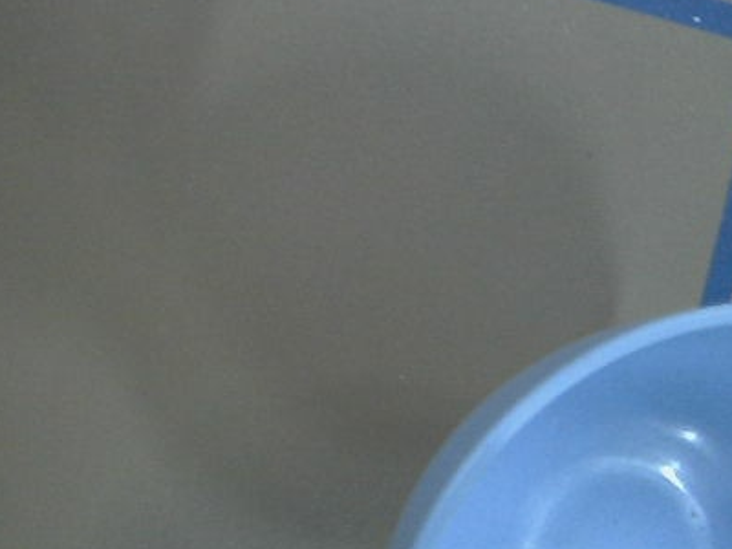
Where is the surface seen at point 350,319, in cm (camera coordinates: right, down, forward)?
(-0.4, 1.2, 23.8)

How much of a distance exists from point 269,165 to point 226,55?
0.031 meters

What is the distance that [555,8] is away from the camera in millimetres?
240

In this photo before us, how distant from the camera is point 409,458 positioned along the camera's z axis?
0.248 meters

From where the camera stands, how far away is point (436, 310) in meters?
0.244

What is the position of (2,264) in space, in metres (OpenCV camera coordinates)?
(-0.093, -0.002, 0.212)

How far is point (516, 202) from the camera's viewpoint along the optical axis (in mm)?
246

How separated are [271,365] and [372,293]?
0.112ft

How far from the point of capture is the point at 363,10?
0.742ft

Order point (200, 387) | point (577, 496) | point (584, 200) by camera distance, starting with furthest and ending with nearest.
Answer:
point (584, 200)
point (200, 387)
point (577, 496)

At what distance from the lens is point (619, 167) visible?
0.253 m

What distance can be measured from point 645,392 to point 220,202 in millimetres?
114

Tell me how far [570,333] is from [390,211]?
67 mm

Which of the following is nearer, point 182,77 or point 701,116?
point 182,77

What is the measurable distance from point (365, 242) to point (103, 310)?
0.073 metres

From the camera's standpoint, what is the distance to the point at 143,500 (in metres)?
0.230

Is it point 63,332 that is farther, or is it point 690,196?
point 690,196

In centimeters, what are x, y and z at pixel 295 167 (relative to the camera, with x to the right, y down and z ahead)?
(-1.9, -2.9, 22.7)

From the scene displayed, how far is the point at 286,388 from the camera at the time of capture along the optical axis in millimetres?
236

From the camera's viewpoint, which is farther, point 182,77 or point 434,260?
point 434,260

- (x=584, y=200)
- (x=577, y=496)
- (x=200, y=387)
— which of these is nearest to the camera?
(x=577, y=496)

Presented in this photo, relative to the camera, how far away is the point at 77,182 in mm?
213

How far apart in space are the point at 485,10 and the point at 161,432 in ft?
0.479
